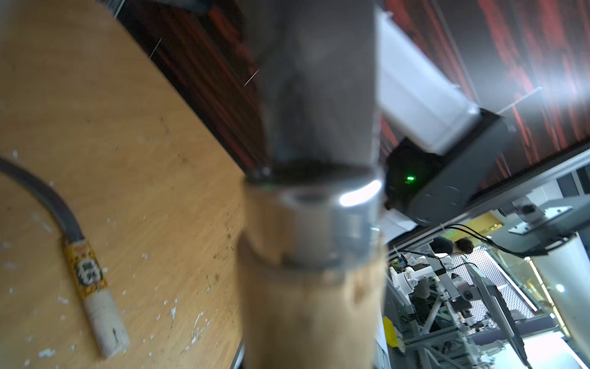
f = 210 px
how long is the yellow label at x=87, y=272 actually, not in the image
Answer in m. Roughly is fine. Format: JSON

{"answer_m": 0.06}

Let me know the depth of the yellow label at x=87, y=272. Answer in m. Roughly is fine. Format: JSON

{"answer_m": 0.23}

